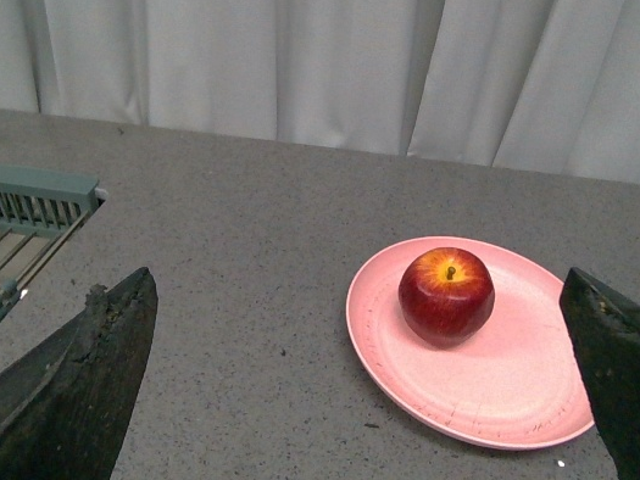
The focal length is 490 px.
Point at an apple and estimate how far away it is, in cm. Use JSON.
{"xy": [446, 285], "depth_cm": 40.1}
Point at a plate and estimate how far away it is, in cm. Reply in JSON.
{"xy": [506, 391], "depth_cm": 39.7}
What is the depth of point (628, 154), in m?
0.680
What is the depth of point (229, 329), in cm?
44.5
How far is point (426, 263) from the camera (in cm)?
41.9
